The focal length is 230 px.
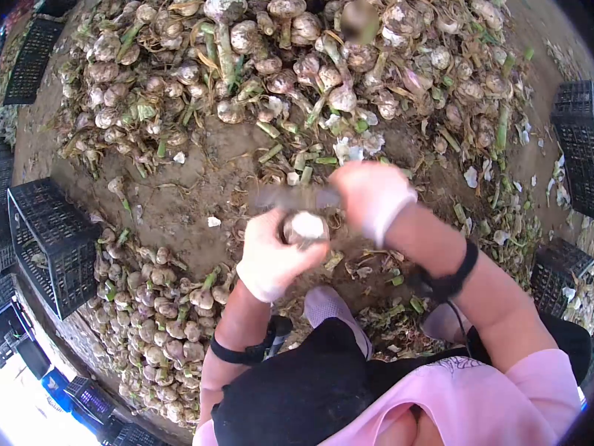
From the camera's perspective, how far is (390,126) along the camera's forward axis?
15.18 inches

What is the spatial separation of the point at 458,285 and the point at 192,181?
1.663 ft

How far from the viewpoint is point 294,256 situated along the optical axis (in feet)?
0.69

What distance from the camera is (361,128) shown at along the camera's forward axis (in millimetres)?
377

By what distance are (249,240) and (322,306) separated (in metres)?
0.28

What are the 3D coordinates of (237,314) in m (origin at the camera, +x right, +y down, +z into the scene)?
(-0.068, 0.105, 0.241)

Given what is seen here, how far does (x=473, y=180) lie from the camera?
0.39 metres

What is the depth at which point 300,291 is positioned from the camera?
48.6cm

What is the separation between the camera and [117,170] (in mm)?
454

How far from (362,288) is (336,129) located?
0.33 m

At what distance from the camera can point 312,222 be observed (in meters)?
0.24

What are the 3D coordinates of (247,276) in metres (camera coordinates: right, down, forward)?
(-0.052, 0.056, 0.232)

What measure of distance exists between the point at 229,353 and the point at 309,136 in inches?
15.23

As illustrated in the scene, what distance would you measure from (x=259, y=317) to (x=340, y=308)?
24.5cm

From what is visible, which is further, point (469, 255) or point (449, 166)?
point (449, 166)

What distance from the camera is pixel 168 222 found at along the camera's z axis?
19.01 inches

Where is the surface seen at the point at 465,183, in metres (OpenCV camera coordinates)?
(0.376, -0.087, 0.399)

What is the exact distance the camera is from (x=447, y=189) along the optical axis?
0.41 m

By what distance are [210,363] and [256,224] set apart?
0.21 meters
